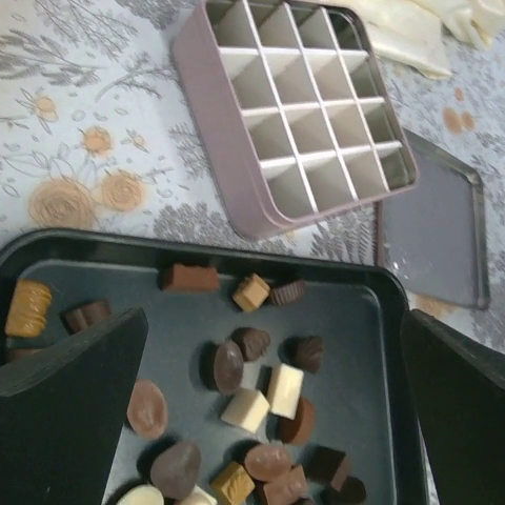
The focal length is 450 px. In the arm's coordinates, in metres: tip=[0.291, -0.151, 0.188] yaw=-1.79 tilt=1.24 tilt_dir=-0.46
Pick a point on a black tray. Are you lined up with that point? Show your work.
Black tray: at (93, 265)
Going straight down, the gripper lands at: (114, 352)
Error right in the image ≈ -0.019 m
Error up in the image ≈ 0.055 m
Image right, in the arm's axes = (cos(yaw), sin(yaw)) = (cos(-1.79), sin(-1.79)) = (-0.217, -0.976)
Image up, in the arm's axes = (-sin(yaw), cos(yaw)) = (0.976, -0.217)
Move = error right × image right + error up × image up = -0.019 × (-0.217, -0.976) + 0.055 × (0.976, -0.217) = (0.058, 0.007) m
New position = tip + move = (0.291, -0.151) + (0.058, 0.007) = (0.349, -0.144) m
Distance to move = √(0.058² + 0.007²) = 0.058 m
Lined up (within 0.02 m)? 0.058 ≥ 0.02, so no
